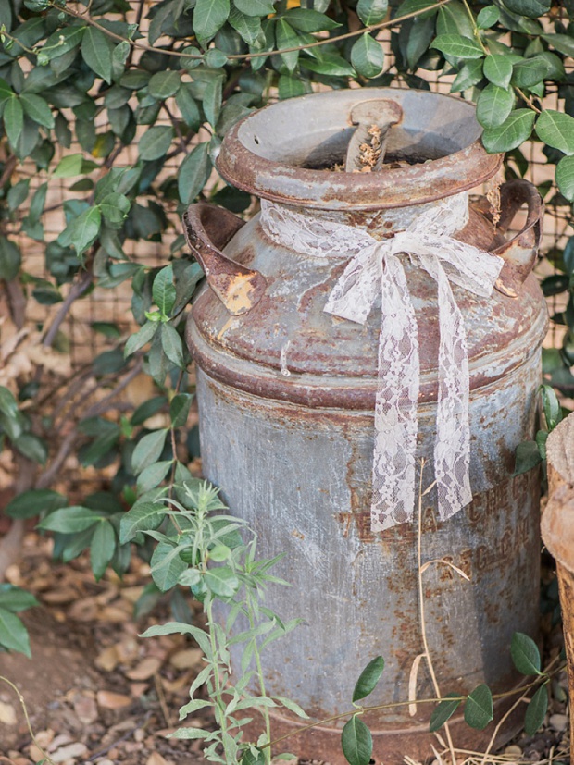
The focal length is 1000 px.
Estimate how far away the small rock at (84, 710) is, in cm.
226.2
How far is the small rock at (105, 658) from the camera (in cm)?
242.0
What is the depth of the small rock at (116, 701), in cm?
229.3
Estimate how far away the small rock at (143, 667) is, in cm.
239.1
